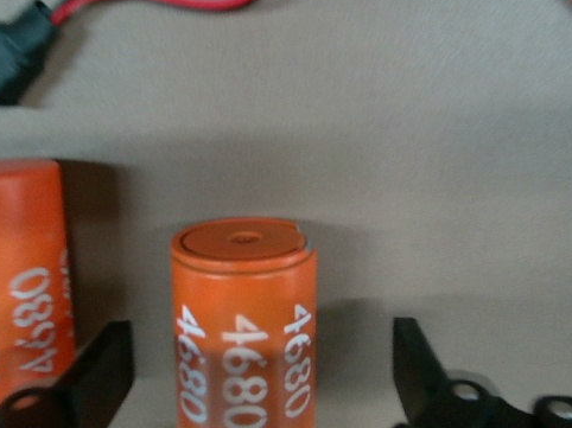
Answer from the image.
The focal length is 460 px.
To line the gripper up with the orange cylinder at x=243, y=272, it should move 0.3 cm left and 3.5 cm up.
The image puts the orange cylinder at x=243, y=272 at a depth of 12.4 cm.
